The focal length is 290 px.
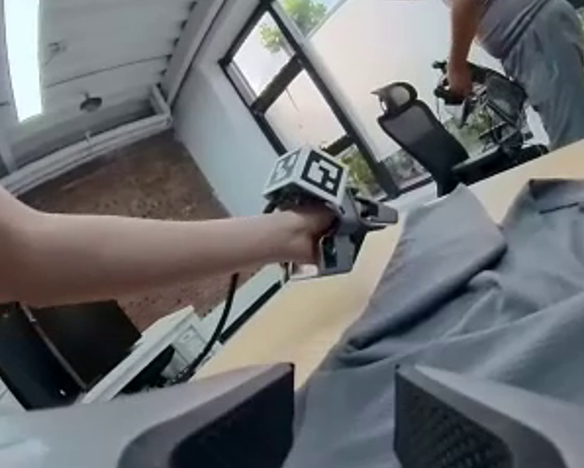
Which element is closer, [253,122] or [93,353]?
[93,353]

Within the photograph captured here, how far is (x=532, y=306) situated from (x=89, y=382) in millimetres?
1521

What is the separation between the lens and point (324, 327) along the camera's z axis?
40.1cm

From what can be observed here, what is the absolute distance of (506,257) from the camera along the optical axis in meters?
0.226

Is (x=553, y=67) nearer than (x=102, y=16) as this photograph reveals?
Yes

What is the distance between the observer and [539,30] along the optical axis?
25.26 inches

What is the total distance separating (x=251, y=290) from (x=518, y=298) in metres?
3.559

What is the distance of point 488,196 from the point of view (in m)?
0.405

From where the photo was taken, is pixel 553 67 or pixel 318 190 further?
pixel 553 67

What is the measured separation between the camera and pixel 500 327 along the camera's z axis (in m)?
0.170

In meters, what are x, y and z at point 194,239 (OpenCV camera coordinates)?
(-0.105, 0.007, 0.318)

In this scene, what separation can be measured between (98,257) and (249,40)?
300.9cm

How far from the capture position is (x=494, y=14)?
718 millimetres

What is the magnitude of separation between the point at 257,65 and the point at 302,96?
0.629 metres

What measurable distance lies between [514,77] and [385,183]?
158.0 cm

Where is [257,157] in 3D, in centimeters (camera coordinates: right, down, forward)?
(-35.3, -76.1, 292.1)

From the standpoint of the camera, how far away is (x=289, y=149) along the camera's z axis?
2987 mm

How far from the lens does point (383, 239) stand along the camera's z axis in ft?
1.840

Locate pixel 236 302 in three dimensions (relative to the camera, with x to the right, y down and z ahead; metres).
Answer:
(-0.669, 0.808, 3.484)

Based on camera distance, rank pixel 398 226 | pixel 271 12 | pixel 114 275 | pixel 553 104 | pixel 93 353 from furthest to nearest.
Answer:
pixel 271 12 > pixel 93 353 > pixel 553 104 > pixel 398 226 > pixel 114 275

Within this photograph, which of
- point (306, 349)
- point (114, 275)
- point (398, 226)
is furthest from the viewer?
point (398, 226)

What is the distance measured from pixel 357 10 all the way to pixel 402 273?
231.8 cm

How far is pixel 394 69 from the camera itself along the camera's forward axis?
192.6 cm
